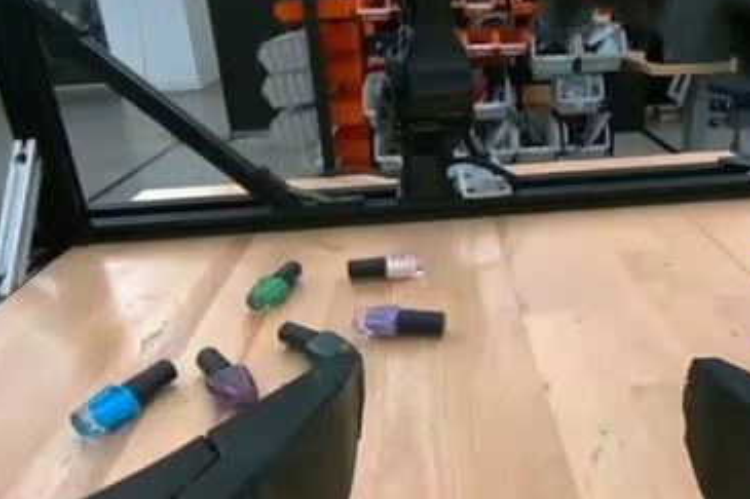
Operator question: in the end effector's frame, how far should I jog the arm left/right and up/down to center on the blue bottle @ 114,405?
Left: 20.2 cm, down: 14.8 cm
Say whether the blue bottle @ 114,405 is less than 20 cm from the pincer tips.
No
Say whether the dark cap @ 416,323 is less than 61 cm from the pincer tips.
Yes
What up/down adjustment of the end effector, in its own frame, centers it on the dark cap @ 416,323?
Down: 13.6 cm
